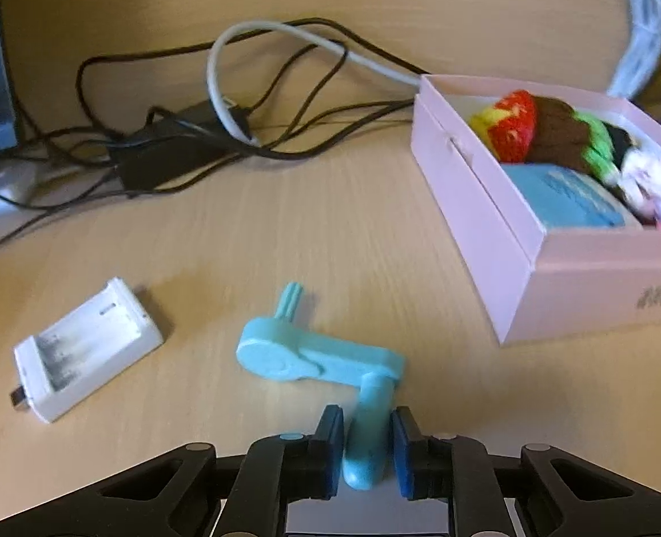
Camera distance of the surface at (117, 361) (millimeters)? No need to be exact. Answer: The depth is 192 mm.
Camera distance of the surface at (51, 480) (millimeters)? No need to be exact. Answer: The depth is 150 mm.
Camera distance of the surface at (273, 200) (millimeters)? No need to be exact. Answer: The depth is 298 mm.
